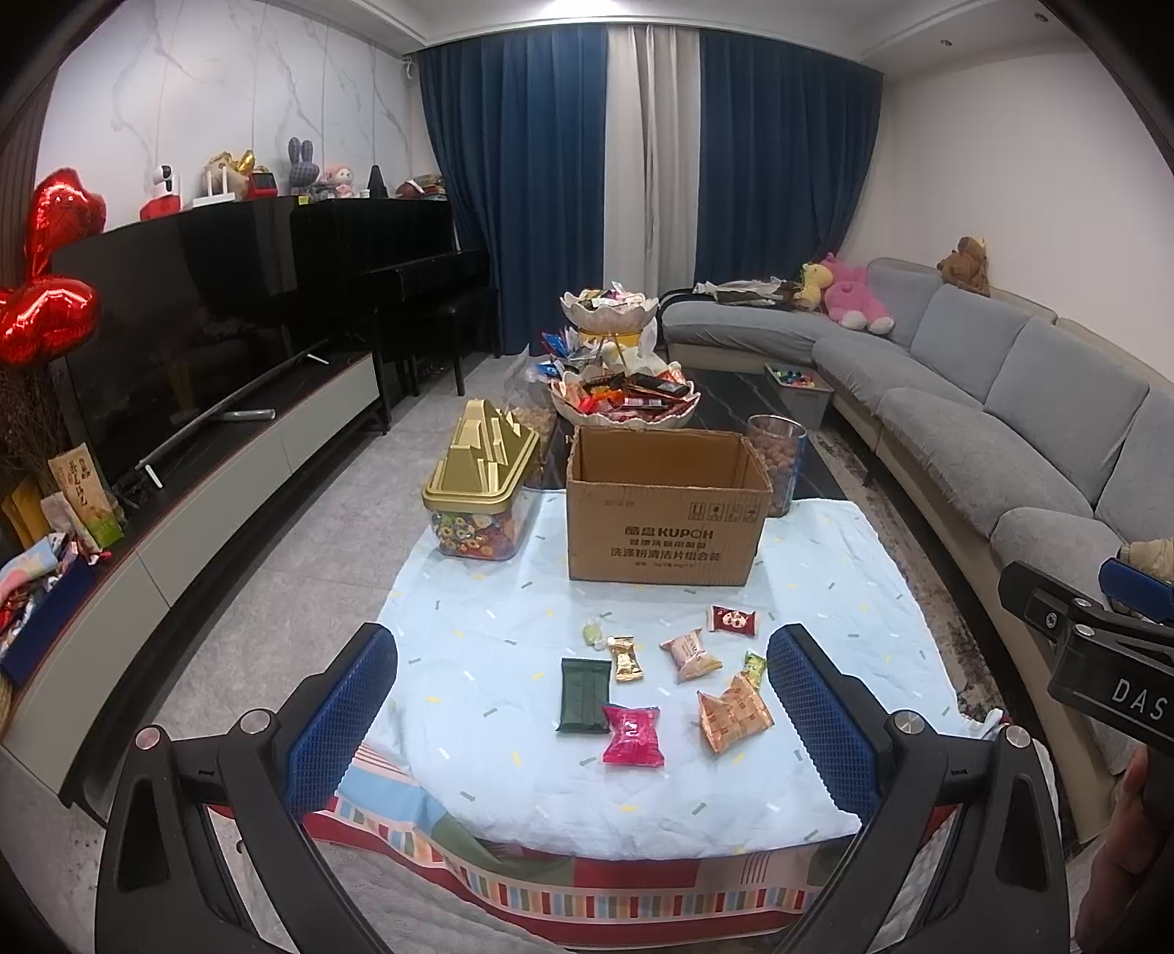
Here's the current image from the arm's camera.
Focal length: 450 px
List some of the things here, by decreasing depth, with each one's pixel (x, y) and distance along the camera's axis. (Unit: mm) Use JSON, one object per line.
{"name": "pink plush toy", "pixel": [841, 271], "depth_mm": 2211}
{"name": "pink plush toy", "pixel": [850, 304], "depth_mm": 2027}
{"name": "pink plush toy", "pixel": [340, 177], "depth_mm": 1525}
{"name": "clear plastic jar", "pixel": [780, 442], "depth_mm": 620}
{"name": "candy jar with gold lid", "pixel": [479, 501], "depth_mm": 554}
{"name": "cardboard box", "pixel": [682, 506], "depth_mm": 492}
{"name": "red candy packet", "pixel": [739, 621], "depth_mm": 489}
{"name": "gold candy wrapper", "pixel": [622, 649], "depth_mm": 476}
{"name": "gold candy wrapper", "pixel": [687, 652], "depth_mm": 447}
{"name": "dark green packet", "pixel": [585, 682], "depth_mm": 438}
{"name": "gold candy wrapper", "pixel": [754, 668], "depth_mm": 435}
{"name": "gold candy wrapper", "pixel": [740, 712], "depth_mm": 371}
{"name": "red candy packet", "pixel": [635, 741], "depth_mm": 363}

